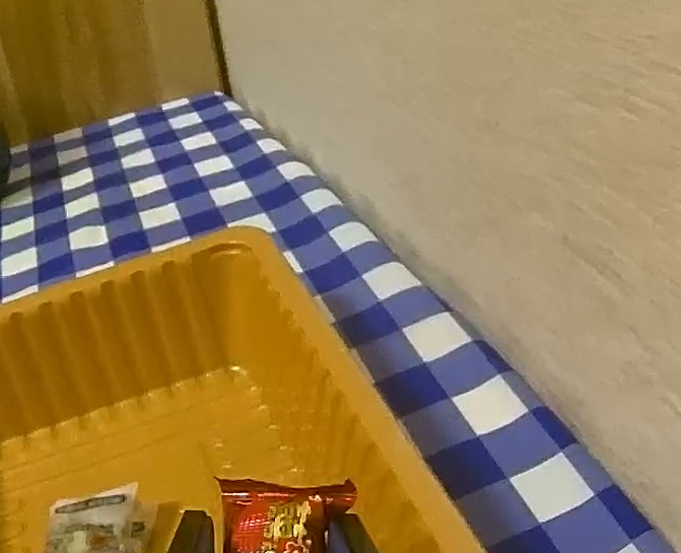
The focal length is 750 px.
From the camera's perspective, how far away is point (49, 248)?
0.528 m

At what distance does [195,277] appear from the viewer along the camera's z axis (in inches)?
14.84

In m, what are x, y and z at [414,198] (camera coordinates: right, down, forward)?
(0.042, -0.044, 0.426)

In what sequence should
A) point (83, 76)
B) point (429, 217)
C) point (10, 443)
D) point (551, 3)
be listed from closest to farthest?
point (551, 3), point (10, 443), point (429, 217), point (83, 76)

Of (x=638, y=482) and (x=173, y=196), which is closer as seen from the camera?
(x=638, y=482)

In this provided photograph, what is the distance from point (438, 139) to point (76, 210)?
0.320m

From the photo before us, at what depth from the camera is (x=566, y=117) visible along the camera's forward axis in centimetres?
27.3

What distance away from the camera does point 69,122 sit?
702mm

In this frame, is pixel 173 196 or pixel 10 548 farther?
pixel 173 196

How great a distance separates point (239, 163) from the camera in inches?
23.40

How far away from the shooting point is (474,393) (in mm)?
358

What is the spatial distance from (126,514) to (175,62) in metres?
0.536

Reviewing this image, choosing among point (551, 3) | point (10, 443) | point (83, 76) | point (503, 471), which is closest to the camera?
point (551, 3)

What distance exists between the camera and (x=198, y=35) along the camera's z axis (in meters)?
0.715

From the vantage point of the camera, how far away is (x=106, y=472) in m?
0.341

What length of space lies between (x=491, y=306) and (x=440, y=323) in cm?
3.4

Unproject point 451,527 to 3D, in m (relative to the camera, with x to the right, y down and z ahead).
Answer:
(0.035, 0.075, 0.221)

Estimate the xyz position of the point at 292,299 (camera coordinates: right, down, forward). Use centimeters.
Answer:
(-2.1, 1.0, 33.0)

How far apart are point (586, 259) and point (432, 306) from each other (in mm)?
136

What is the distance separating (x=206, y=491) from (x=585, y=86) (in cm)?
23.1

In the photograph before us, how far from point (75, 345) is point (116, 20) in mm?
425

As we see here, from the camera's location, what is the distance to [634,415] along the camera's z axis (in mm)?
283

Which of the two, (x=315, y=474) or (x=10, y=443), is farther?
(x=10, y=443)
